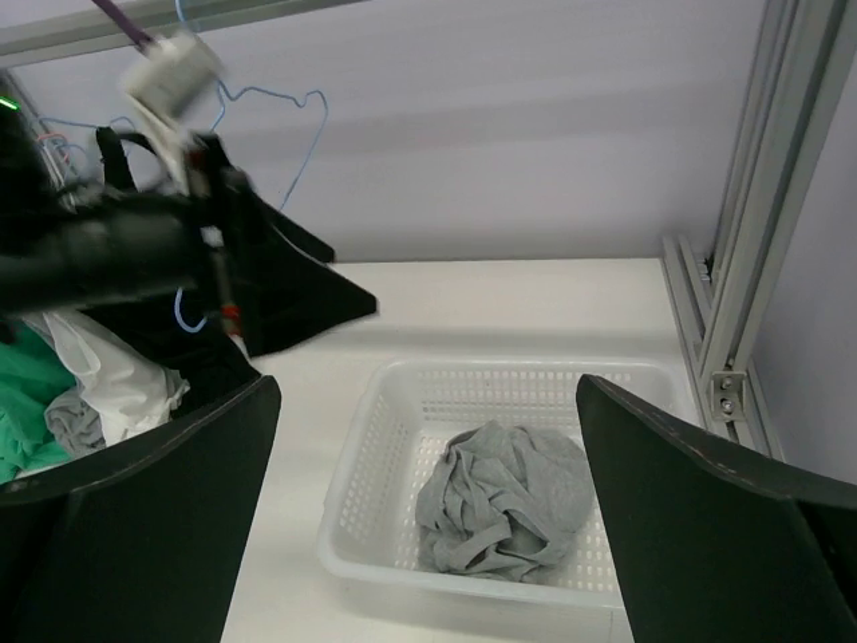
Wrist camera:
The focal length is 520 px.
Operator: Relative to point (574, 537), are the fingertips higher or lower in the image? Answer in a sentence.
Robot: In the image, the fingertips appear higher than point (574, 537).
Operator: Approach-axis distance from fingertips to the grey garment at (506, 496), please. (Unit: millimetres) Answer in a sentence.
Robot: The gripper's remaining advance to be level with the grey garment at (506, 496) is 113 mm.
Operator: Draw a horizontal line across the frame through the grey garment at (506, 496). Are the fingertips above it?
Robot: Yes.
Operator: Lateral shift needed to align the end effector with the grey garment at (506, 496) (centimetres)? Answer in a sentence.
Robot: Seen from the wrist camera, the grey garment at (506, 496) is offset from the fingertips by 7.5 cm right.
